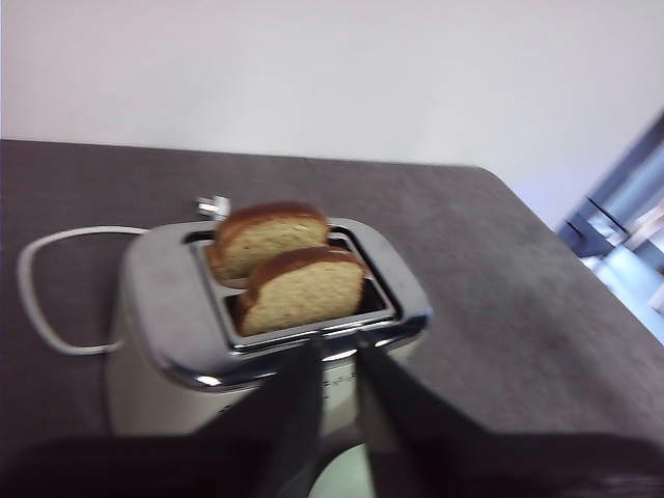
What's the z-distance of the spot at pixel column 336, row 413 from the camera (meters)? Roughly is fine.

Somewhere near 0.45 meters.

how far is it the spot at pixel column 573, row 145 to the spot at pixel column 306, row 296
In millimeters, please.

They're about 1213 millimeters apart.

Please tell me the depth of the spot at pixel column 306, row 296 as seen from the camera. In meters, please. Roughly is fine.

Its depth is about 0.36 meters.

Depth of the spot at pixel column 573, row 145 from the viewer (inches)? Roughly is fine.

Depth: 52 inches.

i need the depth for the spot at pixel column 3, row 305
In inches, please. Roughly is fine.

19 inches from the camera.

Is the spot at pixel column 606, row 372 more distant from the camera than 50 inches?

no

